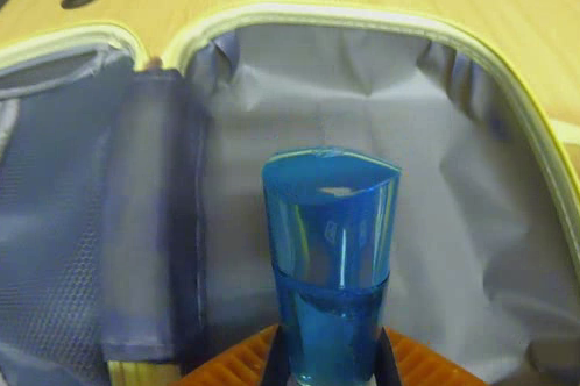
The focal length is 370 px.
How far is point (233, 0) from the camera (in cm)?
35.4
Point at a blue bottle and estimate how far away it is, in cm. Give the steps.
Location: (320, 326)
Edges: (274, 281), (383, 293)
Size in the image = sqrt((383 - 274)^2 + (293 - 281)^2) = 110 px
True size: about 3.6 cm
Distance from the camera = focal length * true size / size in the image = 370 * 3.6 / 110 = 12.1 cm
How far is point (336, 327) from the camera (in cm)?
11.8
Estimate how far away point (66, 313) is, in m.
0.146
